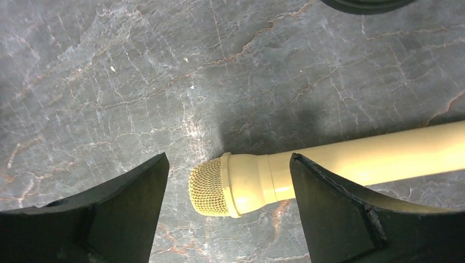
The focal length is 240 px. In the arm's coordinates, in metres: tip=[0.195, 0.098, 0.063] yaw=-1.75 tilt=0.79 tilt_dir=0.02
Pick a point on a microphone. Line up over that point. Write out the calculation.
Microphone: pixel (239, 182)
Going straight down, the gripper lands at: (242, 144)
Gap right in the image ≈ 0.006 m
Gap up in the image ≈ -0.019 m
Image right, in the arm's axes = (cos(yaw), sin(yaw)) = (cos(-1.75), sin(-1.75)) = (-0.178, -0.984)
Image up, in the arm's axes = (-sin(yaw), cos(yaw)) = (0.984, -0.178)
Move = gap right × image right + gap up × image up = 0.006 × (-0.178, -0.984) + (-0.019) × (0.984, -0.178) = (-0.020, -0.003) m
New position = tip + move = (0.195, 0.098) + (-0.020, -0.003) = (0.175, 0.095) m
Length of the move = √((-0.020)² + (-0.003)²) = 0.02022 m
Already lined up (within 0.02 m)? 0.02022 ≥ 0.02, so no
